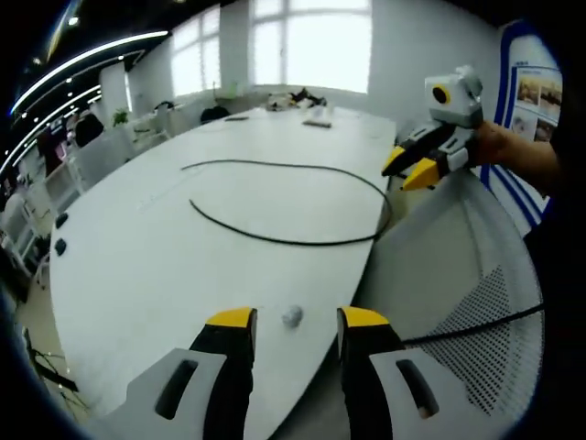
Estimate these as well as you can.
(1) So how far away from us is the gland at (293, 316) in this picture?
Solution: 10.2 in
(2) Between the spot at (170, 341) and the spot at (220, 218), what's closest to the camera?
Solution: the spot at (170, 341)
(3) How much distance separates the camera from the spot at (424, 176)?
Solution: 7.0 in
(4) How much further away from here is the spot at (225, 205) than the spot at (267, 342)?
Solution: 8.7 in
